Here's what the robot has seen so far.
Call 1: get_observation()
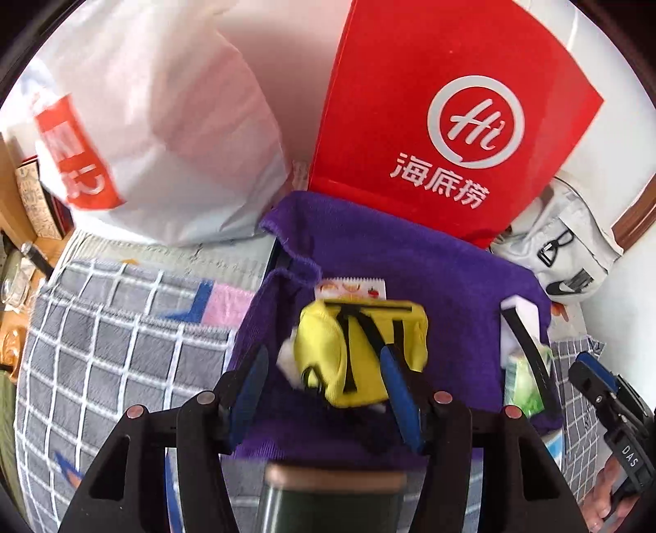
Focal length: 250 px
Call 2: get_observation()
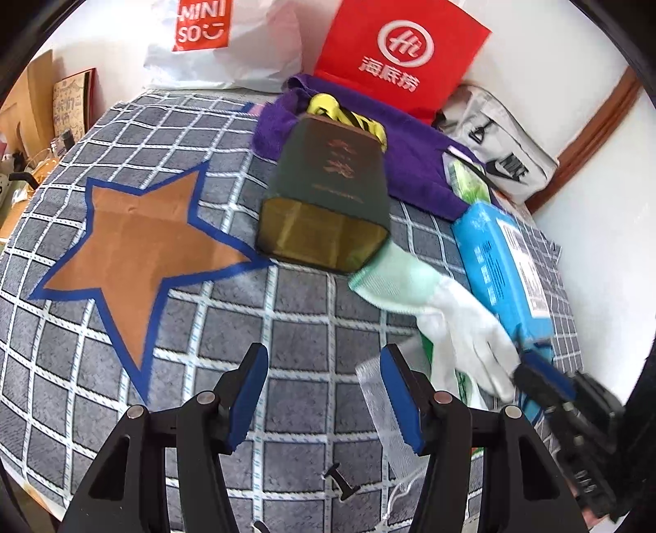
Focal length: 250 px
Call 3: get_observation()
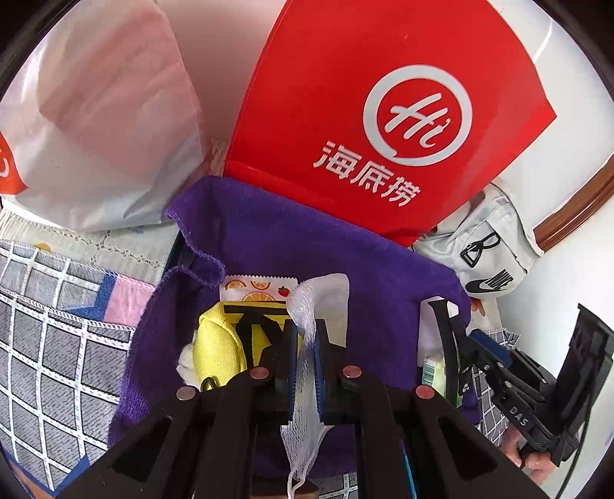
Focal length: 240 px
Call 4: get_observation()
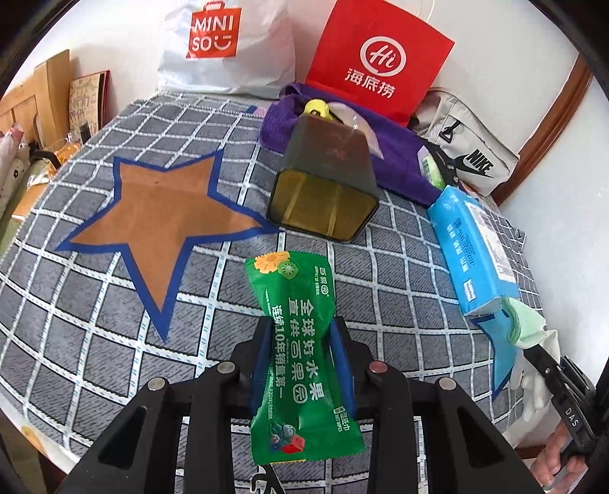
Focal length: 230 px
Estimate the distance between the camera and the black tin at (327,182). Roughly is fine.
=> About 16 cm.
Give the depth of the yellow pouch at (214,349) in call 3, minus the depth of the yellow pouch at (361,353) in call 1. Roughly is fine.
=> -5 cm.
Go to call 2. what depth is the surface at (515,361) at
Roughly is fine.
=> About 16 cm.
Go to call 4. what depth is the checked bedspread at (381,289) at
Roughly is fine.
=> About 20 cm.
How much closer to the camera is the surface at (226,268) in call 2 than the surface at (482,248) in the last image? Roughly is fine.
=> 4 cm.
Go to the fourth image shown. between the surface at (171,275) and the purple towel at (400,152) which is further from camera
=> The purple towel at (400,152).
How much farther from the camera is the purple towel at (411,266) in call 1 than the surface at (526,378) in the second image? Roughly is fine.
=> 13 cm.
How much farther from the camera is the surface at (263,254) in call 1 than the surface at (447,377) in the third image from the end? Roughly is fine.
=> 7 cm.
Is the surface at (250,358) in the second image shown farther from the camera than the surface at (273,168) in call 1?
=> No.
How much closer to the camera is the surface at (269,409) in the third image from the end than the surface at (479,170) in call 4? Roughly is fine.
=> 28 cm.
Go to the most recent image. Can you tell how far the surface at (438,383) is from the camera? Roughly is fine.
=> About 6 cm.
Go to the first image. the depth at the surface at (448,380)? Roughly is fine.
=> About 20 cm.
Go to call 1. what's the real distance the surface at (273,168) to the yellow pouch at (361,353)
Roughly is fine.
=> About 16 cm.
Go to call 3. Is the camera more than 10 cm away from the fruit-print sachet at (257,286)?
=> Yes.
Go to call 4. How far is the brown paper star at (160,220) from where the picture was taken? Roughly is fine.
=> About 16 cm.
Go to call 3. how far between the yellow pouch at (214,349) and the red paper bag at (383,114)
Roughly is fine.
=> About 18 cm.
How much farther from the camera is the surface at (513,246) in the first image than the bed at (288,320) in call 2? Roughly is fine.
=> 11 cm.
